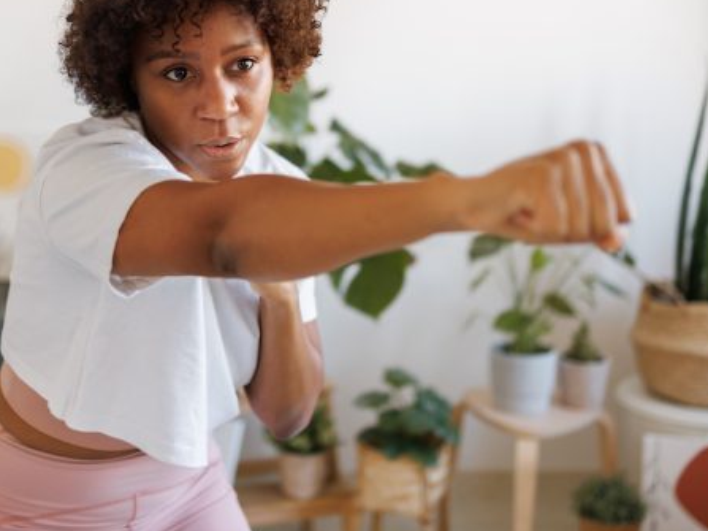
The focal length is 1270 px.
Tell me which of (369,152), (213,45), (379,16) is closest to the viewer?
(213,45)

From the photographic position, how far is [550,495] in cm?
371

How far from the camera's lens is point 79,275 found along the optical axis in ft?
4.10

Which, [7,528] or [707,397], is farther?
[707,397]

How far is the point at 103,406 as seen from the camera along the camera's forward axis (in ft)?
4.15

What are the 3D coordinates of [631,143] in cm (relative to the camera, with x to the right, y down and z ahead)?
(76, -34, 354)

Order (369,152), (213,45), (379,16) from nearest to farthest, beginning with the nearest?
(213,45), (369,152), (379,16)

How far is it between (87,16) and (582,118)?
2.41 metres

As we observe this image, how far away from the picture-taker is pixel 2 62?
3.26 m

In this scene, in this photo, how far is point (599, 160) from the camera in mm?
794

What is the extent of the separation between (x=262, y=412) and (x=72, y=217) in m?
0.53

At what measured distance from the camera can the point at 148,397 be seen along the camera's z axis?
4.20 feet

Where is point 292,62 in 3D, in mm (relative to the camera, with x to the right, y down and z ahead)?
(-68, -222, 1386)

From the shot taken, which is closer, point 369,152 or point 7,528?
point 7,528

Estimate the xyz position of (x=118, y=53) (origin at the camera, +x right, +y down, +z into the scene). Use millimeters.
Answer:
(-236, -212, 1258)

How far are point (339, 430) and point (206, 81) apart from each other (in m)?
2.46

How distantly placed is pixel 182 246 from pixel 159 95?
324 millimetres

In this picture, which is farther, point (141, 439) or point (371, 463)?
point (371, 463)

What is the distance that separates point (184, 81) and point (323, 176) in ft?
4.98

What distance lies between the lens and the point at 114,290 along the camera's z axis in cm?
104

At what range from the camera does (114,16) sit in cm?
123

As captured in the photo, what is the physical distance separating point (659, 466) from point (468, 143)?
3.33ft

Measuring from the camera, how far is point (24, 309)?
1.31m
